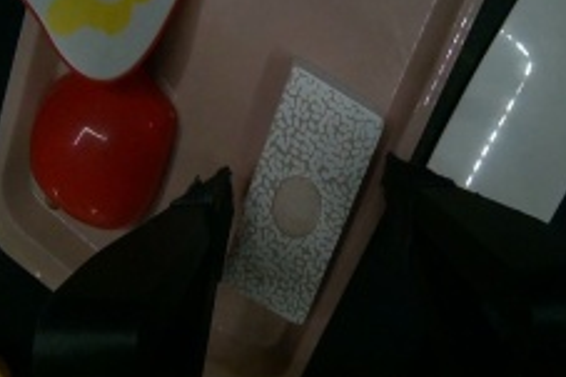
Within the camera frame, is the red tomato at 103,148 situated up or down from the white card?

down

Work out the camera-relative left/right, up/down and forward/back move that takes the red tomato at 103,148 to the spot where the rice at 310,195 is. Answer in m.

right by 0.082 m, down by 0.014 m, forward by 0.001 m

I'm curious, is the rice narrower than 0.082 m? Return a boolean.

true

